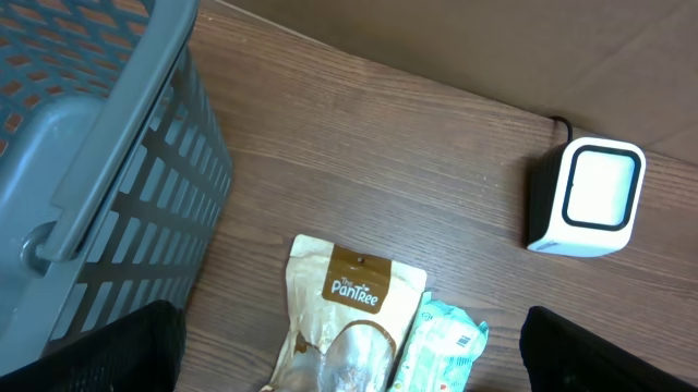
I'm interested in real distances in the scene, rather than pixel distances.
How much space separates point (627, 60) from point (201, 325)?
51.5 centimetres

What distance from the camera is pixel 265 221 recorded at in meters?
0.41

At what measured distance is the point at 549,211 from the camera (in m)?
0.37

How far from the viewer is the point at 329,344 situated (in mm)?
347

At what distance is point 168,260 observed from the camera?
27.8 centimetres

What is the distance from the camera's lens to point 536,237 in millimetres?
395

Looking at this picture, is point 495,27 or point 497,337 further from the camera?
point 497,337

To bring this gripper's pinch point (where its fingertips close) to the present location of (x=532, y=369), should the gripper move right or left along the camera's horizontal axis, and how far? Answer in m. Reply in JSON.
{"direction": "right", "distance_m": 0.048}

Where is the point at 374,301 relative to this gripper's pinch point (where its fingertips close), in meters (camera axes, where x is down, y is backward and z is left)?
(0.075, -0.276, -0.027)

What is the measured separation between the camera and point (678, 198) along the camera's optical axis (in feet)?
1.46

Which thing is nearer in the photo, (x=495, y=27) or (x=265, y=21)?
(x=495, y=27)

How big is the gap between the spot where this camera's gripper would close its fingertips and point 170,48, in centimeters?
14.4

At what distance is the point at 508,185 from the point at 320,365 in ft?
0.99

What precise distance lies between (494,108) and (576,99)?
0.300 feet

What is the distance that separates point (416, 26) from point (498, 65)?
107mm

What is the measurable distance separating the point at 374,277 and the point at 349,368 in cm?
9.4

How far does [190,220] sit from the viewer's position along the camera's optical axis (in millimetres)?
301

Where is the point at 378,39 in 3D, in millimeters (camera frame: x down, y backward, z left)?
(-194, -434, -35)

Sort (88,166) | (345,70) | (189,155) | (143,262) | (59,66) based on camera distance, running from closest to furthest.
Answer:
(88,166) → (143,262) → (189,155) → (59,66) → (345,70)

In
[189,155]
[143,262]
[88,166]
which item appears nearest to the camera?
[88,166]

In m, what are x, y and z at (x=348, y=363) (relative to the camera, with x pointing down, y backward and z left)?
(0.166, -0.353, 0.002)

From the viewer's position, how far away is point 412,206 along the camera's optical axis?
1.392ft

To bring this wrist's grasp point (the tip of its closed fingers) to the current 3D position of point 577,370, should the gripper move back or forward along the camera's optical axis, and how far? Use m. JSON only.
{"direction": "back", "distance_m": 0.021}

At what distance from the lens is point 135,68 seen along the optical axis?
156 mm

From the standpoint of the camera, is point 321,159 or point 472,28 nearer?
point 472,28

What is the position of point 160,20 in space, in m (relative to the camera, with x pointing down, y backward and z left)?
(-0.082, -0.162, 0.087)

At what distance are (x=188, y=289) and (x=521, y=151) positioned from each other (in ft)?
1.38
